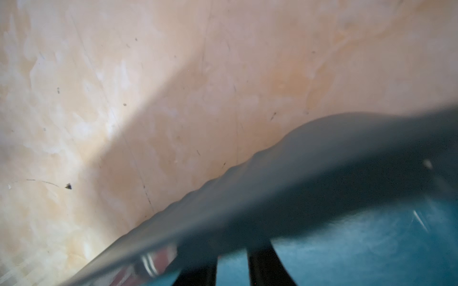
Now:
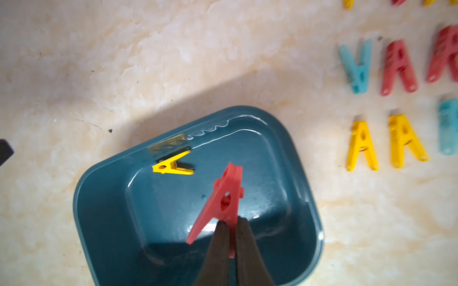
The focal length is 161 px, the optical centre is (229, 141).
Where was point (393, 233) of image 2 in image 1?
out of view
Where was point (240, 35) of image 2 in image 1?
out of view
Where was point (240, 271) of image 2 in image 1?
on the gripper
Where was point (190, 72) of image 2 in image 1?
[131, 20]
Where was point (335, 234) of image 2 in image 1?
out of view
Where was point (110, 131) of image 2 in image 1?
[69, 187]
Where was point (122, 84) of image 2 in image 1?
[43, 104]
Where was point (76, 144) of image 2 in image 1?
[45, 211]
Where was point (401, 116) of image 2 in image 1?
out of view
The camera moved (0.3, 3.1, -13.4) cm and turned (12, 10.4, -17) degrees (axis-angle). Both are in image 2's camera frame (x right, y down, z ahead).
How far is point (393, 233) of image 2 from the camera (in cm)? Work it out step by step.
In image 1: out of view, so can't triangulate
Estimated depth ≈ 19.1 cm
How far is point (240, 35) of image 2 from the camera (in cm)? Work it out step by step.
In image 1: out of view, so can't triangulate
Estimated depth ≈ 21.2 cm
